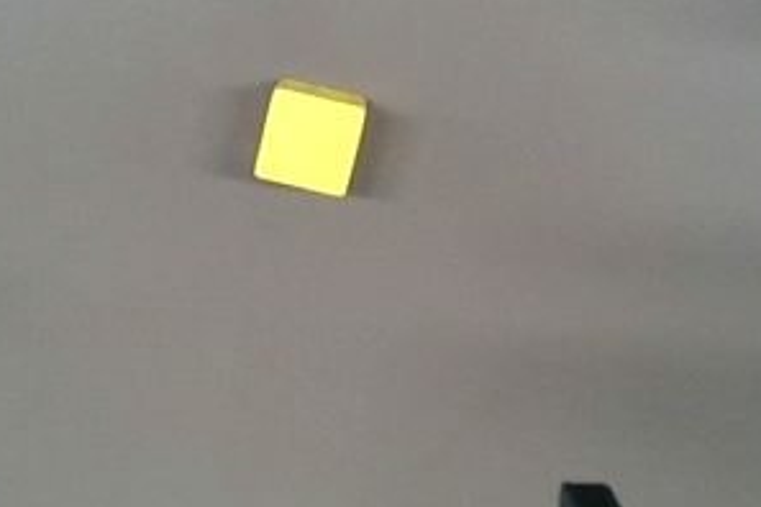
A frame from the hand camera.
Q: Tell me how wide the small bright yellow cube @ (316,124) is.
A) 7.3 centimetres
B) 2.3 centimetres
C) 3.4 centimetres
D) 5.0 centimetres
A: D) 5.0 centimetres
